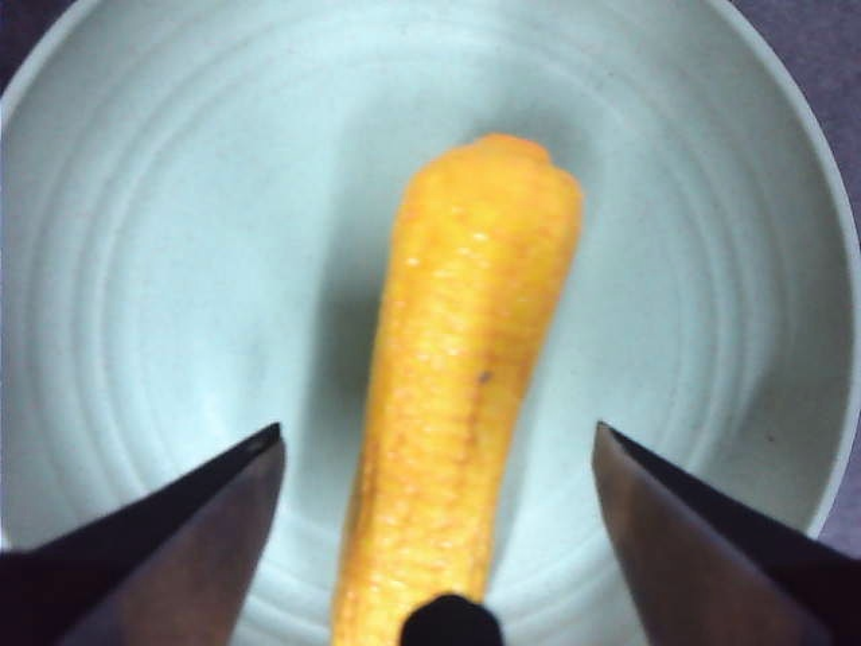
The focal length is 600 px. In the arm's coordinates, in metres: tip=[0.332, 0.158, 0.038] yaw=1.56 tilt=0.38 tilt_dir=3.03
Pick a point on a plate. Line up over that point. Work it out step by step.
Plate: pixel (210, 155)
Where the gripper would land: (440, 438)
Gap right in the image ≈ -0.057 m
Gap up in the image ≈ 0.066 m
Image right, in the arm's axes = (cos(yaw), sin(yaw)) = (cos(1.56), sin(1.56)) = (0.011, 1.000)
Image up, in the arm's axes = (-sin(yaw), cos(yaw)) = (-1.000, 0.011)
Move = gap right × image right + gap up × image up = -0.057 × (0.011, 1.000) + 0.066 × (-1.000, 0.011) = (-0.067, -0.056) m
Goal = tip + move = (0.332, 0.158) + (-0.067, -0.056) = (0.265, 0.102) m
Length of the move = √((-0.067)² + (-0.056)²) = 0.087 m
Lined up before the move (within 0.02 m)? 0.087 ≥ 0.02, so no
